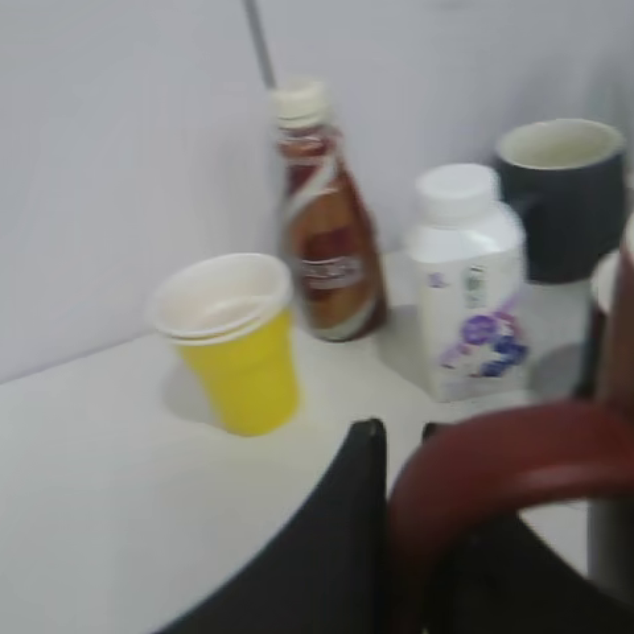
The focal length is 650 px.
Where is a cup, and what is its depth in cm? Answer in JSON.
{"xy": [223, 309], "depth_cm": 36.9}
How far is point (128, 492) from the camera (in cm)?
34.5
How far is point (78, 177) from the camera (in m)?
0.40
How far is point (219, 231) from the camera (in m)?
0.45
